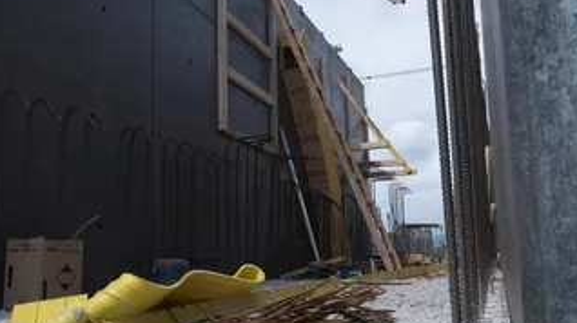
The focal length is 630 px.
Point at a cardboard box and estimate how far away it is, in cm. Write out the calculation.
Position in the image: (40, 269)
Edge pixels: (4, 280), (80, 260)
Size in pixels = sqrt((80 - 4)**2 + (280 - 260)**2) = 79 px
Physical size ~ 29.0 cm
Distance from the camera = focal length * physical size / size in pixels = 630 * 29.0 / 79 = 231.3 cm
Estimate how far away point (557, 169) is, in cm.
89.8
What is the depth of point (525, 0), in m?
0.924
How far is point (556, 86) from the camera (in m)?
0.904
